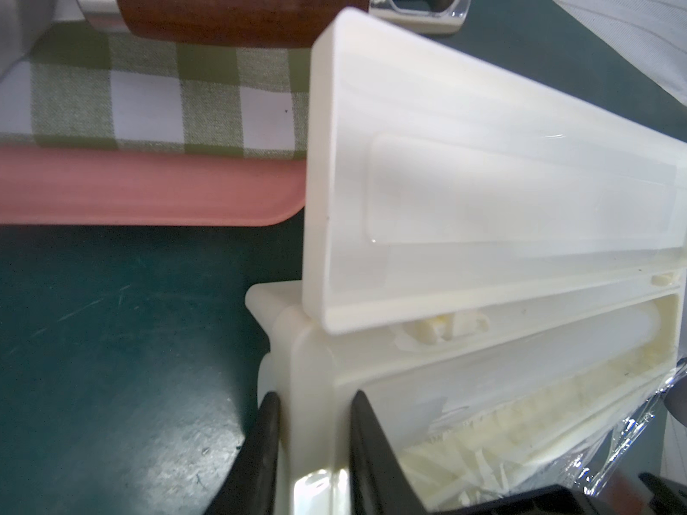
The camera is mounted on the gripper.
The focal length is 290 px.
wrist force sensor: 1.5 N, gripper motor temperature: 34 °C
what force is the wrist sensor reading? 1.5 N
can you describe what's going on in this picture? a white plastic dispenser with its lid open sits on a dark green surface, with a roll inside and some clear plastic film at one end. dark gripper fingers are at its near edge. a pink tray-like item, some checked fabric and something with a brown and silver handle are off to the upper left.
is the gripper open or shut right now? partly open, around the dispenser's edge
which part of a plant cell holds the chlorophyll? the chloroplasts
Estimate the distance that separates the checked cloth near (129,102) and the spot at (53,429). around 4.9 inches
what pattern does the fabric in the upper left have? it has a green and white check pattern.
